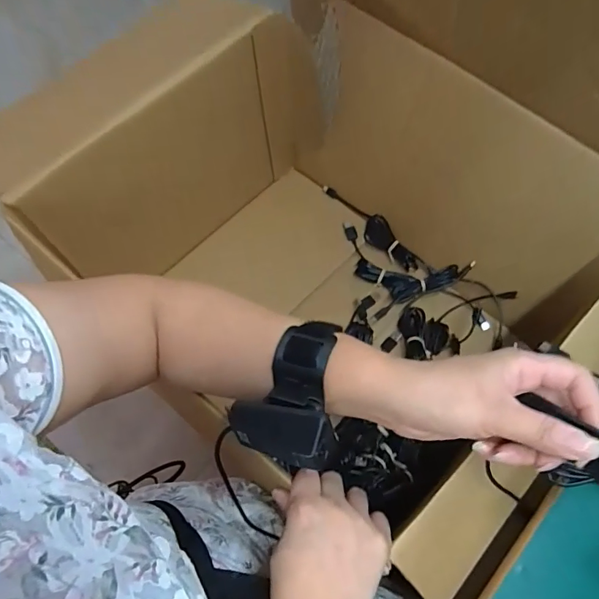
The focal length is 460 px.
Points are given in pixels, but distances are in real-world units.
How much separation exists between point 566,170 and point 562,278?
0.391 feet

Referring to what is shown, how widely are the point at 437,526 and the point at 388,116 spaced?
0.525 m

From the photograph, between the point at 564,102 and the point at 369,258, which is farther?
the point at 369,258

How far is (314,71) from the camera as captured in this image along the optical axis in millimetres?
661

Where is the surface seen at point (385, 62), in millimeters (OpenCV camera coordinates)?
(108, -279, 621)

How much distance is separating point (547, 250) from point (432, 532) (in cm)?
39.6

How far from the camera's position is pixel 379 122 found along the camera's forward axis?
66.4 cm

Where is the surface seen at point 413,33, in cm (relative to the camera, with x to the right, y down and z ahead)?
(13.3, -29.3, 58.2)

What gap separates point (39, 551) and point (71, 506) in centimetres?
2.4

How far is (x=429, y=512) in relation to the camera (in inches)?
12.09

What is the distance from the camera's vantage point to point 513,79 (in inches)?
22.23

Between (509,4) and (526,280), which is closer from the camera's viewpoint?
(509,4)

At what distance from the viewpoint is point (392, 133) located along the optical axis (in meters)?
0.661

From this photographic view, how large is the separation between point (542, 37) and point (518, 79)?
0.193ft

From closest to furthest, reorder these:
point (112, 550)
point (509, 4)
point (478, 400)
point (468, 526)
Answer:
1. point (112, 550)
2. point (478, 400)
3. point (468, 526)
4. point (509, 4)

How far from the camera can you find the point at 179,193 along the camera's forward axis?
2.017 feet

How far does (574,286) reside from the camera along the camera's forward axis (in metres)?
0.539

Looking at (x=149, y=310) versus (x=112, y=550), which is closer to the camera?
(x=112, y=550)

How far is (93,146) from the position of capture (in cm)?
52.0

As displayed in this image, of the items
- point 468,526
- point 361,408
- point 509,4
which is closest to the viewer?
point 361,408

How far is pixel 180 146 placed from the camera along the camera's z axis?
22.03 inches

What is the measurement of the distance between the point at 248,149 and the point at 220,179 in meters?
0.055

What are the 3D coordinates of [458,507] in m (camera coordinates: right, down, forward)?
(0.120, 0.157, 0.319)
